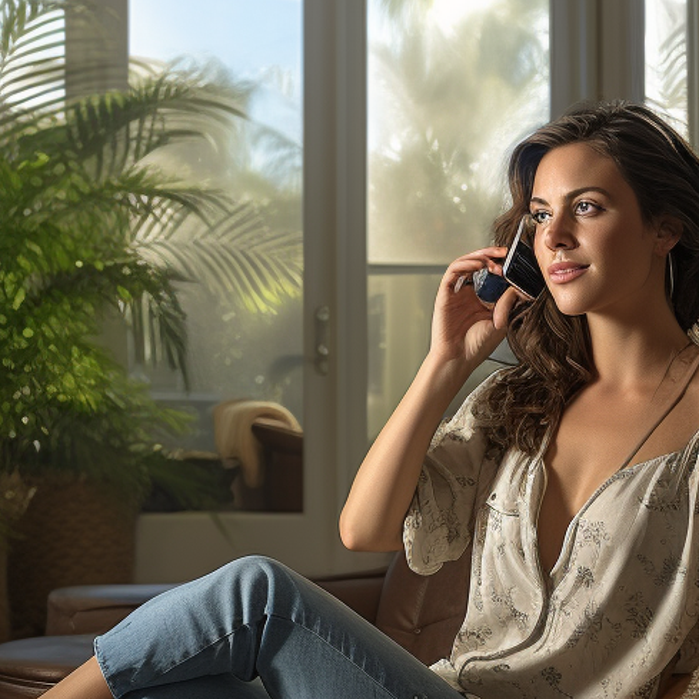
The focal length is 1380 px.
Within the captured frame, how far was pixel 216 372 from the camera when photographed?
4.28 meters

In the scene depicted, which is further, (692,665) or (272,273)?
(272,273)

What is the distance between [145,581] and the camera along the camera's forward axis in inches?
167

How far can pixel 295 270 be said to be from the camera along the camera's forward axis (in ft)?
14.1

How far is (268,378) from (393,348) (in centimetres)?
40

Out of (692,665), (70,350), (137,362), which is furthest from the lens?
(137,362)

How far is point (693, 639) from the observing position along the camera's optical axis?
138cm

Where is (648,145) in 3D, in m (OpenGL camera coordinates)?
(0.32, 0.22, -1.50)

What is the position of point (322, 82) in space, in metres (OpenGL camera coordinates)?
(-0.08, 0.83, -4.29)

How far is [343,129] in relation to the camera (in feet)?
14.0

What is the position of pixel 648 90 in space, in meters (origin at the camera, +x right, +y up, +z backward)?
(0.86, 0.75, -4.02)

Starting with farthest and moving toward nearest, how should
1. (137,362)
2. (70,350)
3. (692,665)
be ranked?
(137,362) → (70,350) → (692,665)

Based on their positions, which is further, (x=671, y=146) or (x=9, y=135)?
(x=9, y=135)

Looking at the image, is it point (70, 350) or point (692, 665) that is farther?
point (70, 350)

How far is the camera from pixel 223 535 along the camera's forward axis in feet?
13.7

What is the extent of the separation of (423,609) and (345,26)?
2645 mm

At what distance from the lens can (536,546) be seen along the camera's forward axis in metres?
1.46

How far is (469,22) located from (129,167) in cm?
118

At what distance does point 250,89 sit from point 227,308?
68cm

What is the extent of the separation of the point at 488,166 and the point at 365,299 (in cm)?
57

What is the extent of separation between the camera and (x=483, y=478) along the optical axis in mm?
1603

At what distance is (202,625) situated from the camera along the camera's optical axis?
4.44 ft

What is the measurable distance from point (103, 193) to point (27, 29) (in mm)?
609
